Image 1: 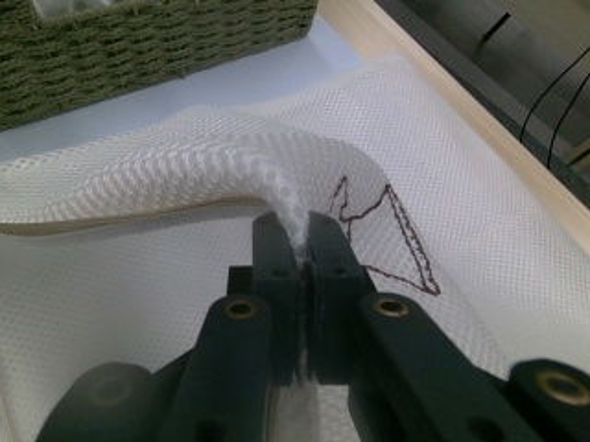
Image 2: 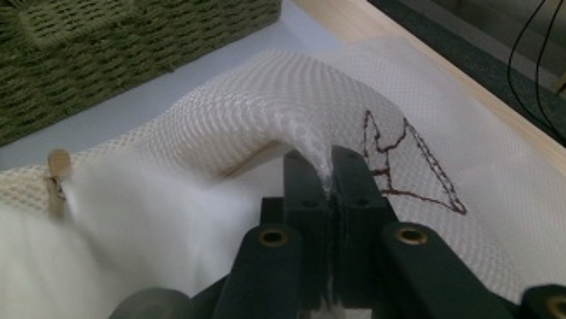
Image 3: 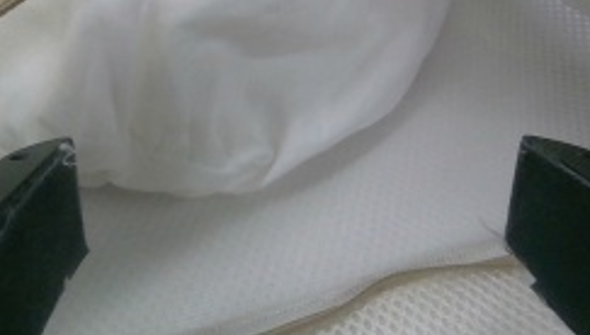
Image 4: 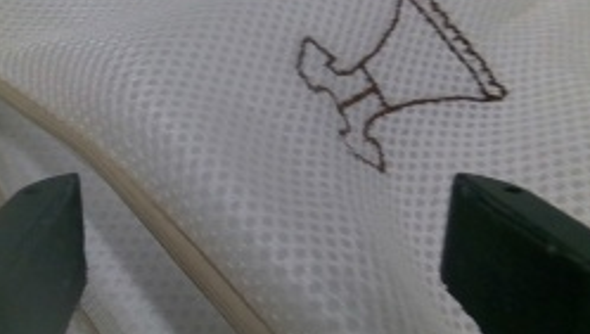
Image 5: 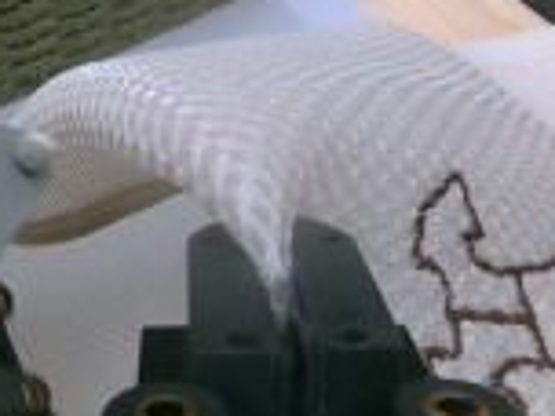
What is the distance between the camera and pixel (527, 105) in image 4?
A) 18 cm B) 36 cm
A) 18 cm

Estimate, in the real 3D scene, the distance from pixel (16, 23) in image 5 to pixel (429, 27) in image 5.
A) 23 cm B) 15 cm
A) 23 cm

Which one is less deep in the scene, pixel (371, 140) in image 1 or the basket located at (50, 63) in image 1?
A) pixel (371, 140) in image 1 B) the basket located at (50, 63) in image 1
B) the basket located at (50, 63) in image 1

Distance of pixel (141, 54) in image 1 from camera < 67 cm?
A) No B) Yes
B) Yes

